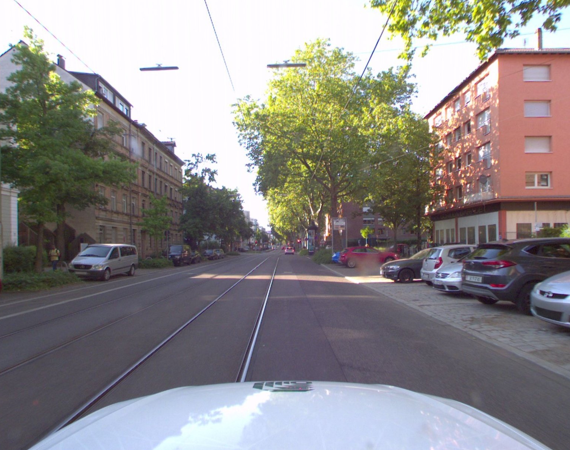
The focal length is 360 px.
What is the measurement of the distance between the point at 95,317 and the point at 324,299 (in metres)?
5.82

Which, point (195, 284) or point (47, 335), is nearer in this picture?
point (47, 335)

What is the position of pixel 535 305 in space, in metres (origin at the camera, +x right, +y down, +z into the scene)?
(4.43, 1.42, 6.42)

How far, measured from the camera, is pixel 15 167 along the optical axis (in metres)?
16.1

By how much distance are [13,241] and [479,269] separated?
2192 centimetres

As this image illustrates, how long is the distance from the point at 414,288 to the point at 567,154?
983 inches

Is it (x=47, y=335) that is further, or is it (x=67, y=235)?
(x=67, y=235)

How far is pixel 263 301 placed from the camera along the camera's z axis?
1025 centimetres

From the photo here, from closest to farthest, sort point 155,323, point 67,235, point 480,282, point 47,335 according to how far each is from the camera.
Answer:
1. point 47,335
2. point 155,323
3. point 480,282
4. point 67,235

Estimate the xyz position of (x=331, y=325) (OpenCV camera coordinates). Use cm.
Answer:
(89, 192, 689)

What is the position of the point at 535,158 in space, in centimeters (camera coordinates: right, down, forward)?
(1962, -510, 2907)

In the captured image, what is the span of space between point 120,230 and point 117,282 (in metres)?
20.2

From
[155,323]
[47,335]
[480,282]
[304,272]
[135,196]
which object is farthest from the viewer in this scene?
[135,196]

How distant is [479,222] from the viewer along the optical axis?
106ft

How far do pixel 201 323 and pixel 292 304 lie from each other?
113 inches

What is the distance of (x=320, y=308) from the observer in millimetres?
8740

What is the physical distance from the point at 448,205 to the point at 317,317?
34.5 m

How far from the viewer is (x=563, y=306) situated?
19.1 feet

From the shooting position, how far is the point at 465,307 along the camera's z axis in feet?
29.2

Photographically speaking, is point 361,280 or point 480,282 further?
point 361,280

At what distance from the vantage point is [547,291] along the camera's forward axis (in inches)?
246

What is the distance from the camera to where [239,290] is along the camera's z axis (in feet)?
41.0

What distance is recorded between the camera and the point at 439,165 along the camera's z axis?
4011 centimetres
